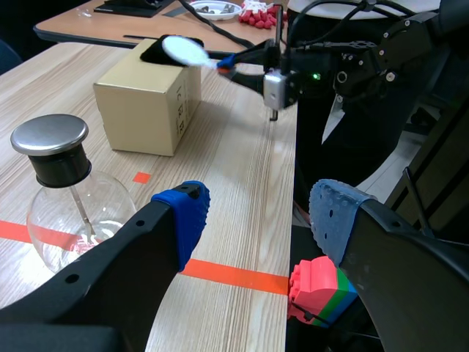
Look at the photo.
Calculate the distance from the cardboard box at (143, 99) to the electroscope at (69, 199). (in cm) 18.3 cm
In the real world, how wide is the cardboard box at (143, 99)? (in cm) 14.1 cm
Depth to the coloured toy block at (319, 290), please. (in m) 0.253 m
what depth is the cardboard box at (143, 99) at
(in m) 0.368 m
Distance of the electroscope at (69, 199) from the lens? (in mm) 231 mm
